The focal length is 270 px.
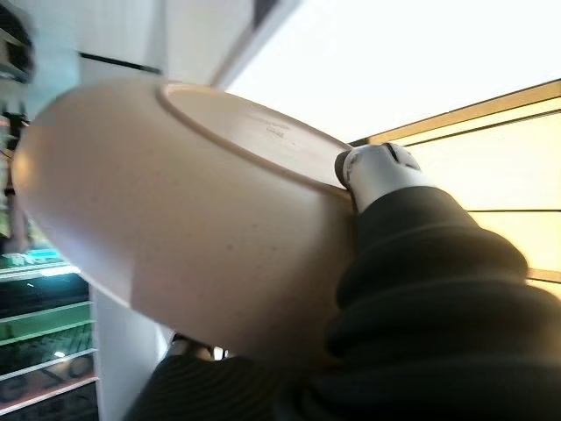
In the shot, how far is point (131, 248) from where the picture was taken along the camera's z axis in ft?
0.25

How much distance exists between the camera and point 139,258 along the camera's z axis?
0.08 metres

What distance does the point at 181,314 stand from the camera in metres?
0.07

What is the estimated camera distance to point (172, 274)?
75mm

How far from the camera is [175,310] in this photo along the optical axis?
7.5 centimetres

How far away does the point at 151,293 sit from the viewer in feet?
0.25

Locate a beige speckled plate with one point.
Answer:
[176,228]

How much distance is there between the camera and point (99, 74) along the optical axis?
6.024ft
